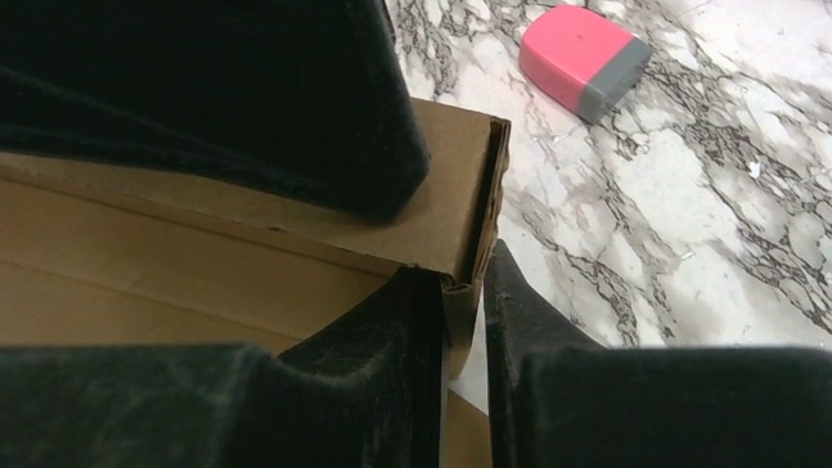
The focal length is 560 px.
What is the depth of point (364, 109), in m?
0.07
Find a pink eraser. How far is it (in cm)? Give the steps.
Position in the image: (584, 59)
Edges: (530, 25), (626, 89)
Size in the image = sqrt((626 - 530)^2 + (89 - 25)^2) = 115 px
Real size ≈ 5.4 cm
Distance = focal length * real size / size in the image = 560 * 5.4 / 115 = 26.3 cm
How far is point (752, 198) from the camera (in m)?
0.24
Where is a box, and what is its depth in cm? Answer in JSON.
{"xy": [103, 253], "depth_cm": 19.7}
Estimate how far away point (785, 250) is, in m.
0.23
